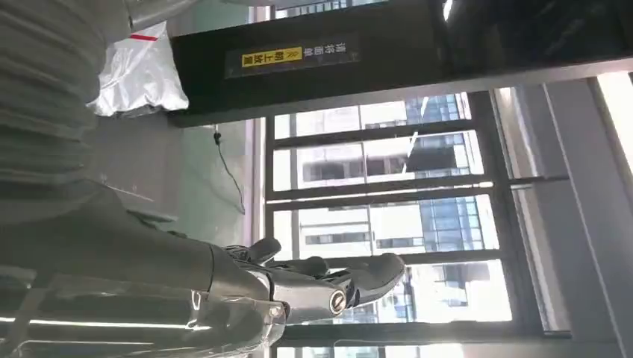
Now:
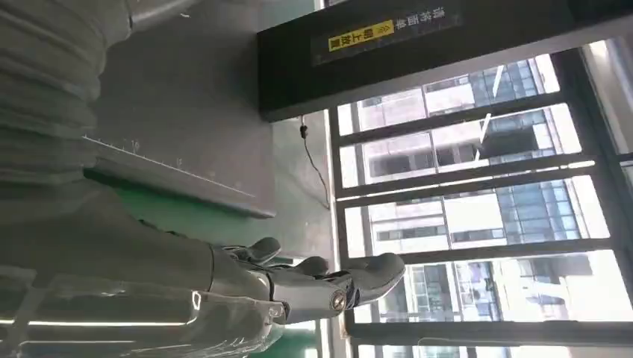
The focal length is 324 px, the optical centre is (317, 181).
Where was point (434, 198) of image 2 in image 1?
[363, 206]
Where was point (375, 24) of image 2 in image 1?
[285, 49]
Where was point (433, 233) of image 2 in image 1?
[361, 239]
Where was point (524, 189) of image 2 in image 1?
[443, 202]
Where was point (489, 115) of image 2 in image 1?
[416, 133]
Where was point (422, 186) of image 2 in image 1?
[351, 194]
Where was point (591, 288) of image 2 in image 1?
[488, 292]
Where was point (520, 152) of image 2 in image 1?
[442, 168]
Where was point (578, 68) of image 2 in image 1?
[491, 100]
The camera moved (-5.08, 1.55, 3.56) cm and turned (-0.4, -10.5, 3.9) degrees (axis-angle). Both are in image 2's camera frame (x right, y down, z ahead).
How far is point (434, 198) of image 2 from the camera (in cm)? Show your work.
In image 1: (363, 206)
Lens distortion: small
With the camera's turn undone = (363, 206) rotated by (0.4, 10.5, -3.9) degrees = (427, 199)
Shift in x = 427 - 434 = -7 px, too small to triangulate
Depth by eye ≈ 288.6 cm
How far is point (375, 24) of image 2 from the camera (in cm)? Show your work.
In image 1: (285, 49)
Lens distortion: small
With the camera's turn undone = (285, 49) rotated by (0.4, 10.5, -3.9) degrees = (336, 47)
Shift in x = 336 - 375 = -39 px
Pixels from centre = 336 - 317 = 19 px
Depth = (focal length × move right - pixels from centre × move ahead) / shift = (324 × (-5.08) - 19 × 3.56) / (-39) = (-1645.92 - 67.64) / (-39) = -1713.56 / (-39) = 43.9 cm
